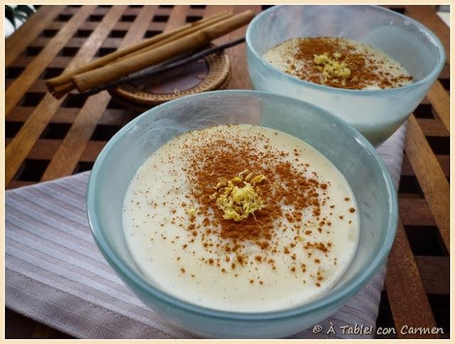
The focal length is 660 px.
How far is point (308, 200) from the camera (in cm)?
29.8
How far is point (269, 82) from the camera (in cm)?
33.4
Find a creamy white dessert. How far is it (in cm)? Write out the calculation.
Position in the image: (240, 219)
Opposite edges: (125, 208), (357, 231)
Size in pixels = sqrt((357 - 125)^2 + (231 - 208)^2) = 233 px
True size ≈ 10.2 cm
Distance = focal length * true size / size in pixels = 660 * 10.2 / 233 = 28.9 cm
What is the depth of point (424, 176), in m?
0.348
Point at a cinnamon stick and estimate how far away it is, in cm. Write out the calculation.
Position in the image: (129, 50)
Opposite edges: (46, 85), (227, 12)
Size in pixels = sqrt((227 - 46)^2 + (85 - 12)^2) = 195 px
True size ≈ 11.7 cm
Distance = focal length * true size / size in pixels = 660 * 11.7 / 195 = 39.6 cm
